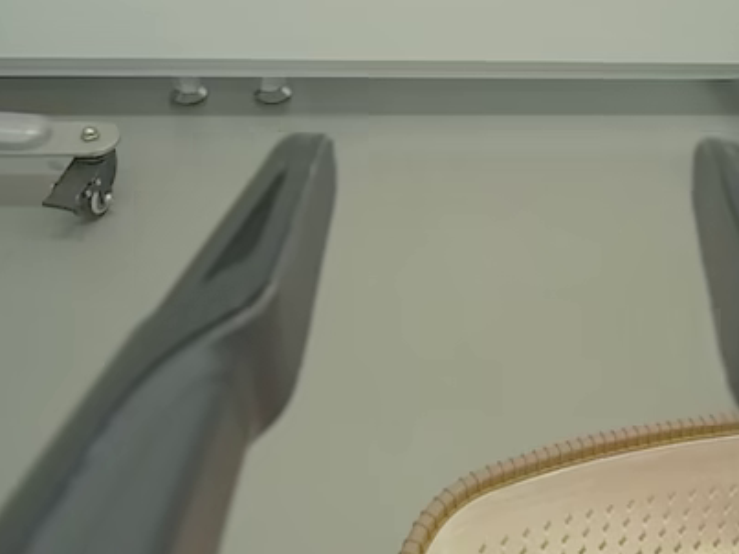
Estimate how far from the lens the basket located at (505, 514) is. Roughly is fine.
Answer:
19 in
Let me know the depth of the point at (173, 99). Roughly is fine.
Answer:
38 in
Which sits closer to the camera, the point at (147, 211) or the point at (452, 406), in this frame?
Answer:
The point at (452, 406)
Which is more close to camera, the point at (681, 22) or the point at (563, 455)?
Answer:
The point at (563, 455)
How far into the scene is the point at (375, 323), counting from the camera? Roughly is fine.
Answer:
30 in
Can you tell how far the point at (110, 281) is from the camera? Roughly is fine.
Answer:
31 in
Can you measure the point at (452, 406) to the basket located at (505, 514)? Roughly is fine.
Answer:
8 in
